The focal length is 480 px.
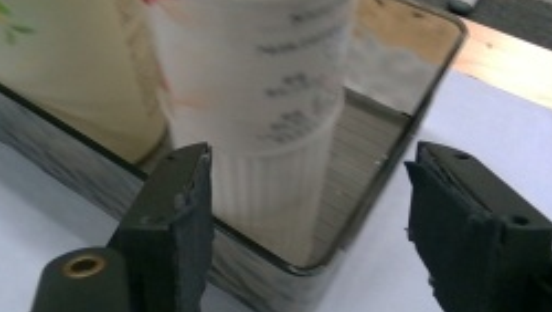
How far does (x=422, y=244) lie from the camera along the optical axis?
0.10 meters

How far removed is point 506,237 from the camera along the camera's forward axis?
0.07 m

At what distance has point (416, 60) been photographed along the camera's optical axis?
26.2 centimetres

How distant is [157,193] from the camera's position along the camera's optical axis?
81 millimetres

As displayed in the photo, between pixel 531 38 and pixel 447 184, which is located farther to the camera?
pixel 531 38

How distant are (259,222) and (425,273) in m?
0.11

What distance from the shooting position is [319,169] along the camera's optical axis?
159 mm

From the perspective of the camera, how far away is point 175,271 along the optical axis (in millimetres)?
73

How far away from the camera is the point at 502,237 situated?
7.1cm

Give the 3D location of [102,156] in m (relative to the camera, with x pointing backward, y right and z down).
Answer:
(-0.183, -0.066, 0.000)

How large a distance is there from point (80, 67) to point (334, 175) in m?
0.14

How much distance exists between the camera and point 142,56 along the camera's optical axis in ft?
0.72

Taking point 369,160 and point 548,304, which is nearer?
point 548,304

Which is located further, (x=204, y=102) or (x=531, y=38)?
(x=531, y=38)

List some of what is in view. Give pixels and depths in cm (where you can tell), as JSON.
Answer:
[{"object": "white pump bottle", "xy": [257, 29], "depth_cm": 9.7}, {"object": "dark clear tray", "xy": [308, 279]}]

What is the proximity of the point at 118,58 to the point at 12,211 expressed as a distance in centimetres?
11.0

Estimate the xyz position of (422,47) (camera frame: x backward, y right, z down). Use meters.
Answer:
(-0.254, 0.078, -0.057)

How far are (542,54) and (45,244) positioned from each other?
35.4cm
